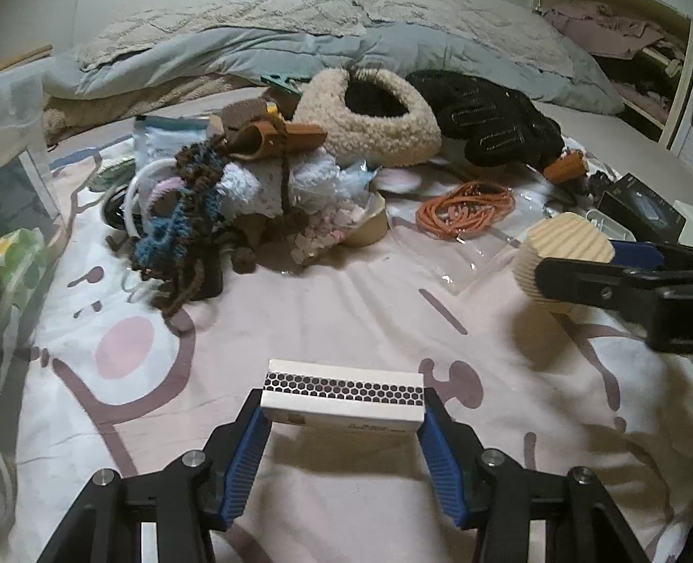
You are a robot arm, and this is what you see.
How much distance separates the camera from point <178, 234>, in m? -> 0.169 m
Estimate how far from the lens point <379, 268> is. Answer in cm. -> 21.0 cm
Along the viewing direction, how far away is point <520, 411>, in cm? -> 13.5 cm
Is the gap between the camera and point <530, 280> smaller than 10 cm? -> No
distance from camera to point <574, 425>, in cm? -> 12.7 cm
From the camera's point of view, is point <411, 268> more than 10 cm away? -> Yes
